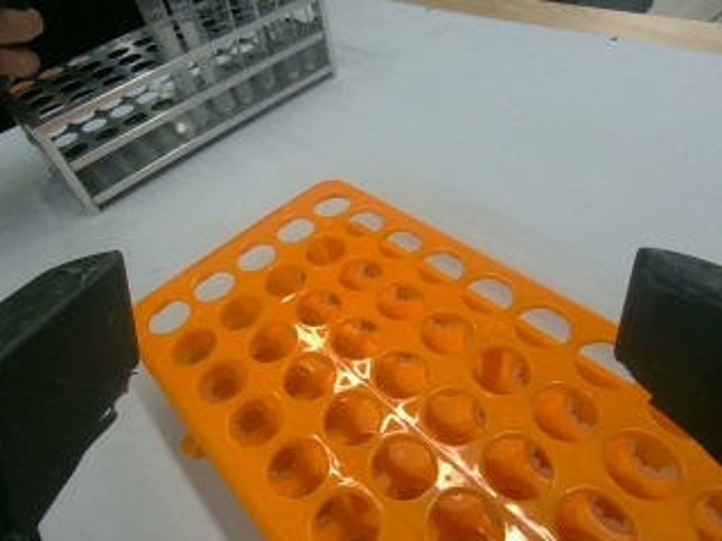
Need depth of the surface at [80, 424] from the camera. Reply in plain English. Seen from the camera, the surface at [80, 424] lies at a depth of 7.0 centimeters.
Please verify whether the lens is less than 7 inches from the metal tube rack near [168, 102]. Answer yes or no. no
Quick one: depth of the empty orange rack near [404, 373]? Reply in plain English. The empty orange rack near [404, 373] is at a depth of 16.5 centimeters.
